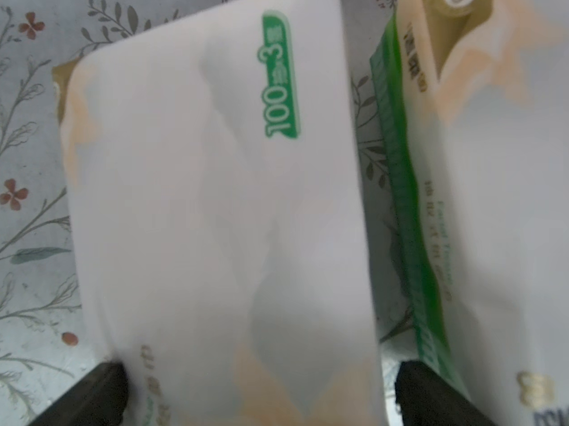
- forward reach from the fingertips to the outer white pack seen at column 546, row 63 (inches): 0.6
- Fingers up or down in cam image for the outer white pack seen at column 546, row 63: up
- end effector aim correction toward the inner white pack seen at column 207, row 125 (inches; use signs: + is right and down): [-0.6, -2.8]
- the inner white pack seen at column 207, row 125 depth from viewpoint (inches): 3.1
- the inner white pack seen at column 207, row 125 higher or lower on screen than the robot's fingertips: higher
